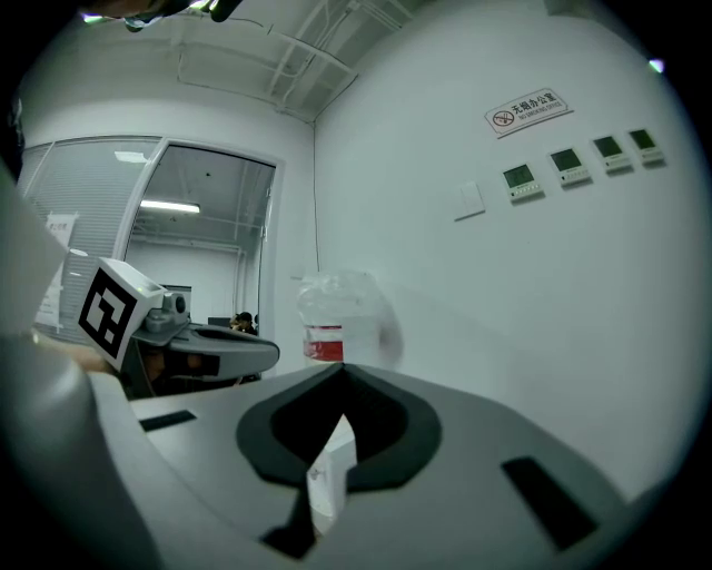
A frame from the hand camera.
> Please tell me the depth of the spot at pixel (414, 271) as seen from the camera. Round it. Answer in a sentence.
It's 47cm away.
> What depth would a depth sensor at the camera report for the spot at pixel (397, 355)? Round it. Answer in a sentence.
That's 50cm.
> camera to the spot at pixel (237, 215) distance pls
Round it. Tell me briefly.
Somewhere near 309cm.
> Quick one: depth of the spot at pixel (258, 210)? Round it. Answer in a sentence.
It's about 305cm away.
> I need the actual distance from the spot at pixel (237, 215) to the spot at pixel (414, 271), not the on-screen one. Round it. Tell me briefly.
Roughly 402cm in a straight line.
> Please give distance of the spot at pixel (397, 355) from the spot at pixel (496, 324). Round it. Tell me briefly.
30cm or so.
